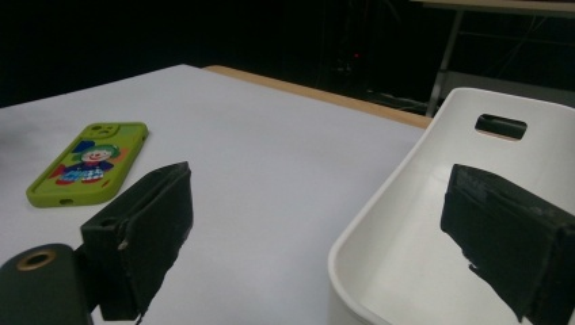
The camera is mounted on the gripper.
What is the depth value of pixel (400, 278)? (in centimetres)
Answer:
~21.2 cm
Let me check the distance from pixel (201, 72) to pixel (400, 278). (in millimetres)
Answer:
~564 mm
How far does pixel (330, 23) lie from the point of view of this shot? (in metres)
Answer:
~1.466 m
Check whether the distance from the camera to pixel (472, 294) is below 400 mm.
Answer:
yes
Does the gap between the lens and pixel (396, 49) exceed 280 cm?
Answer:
no
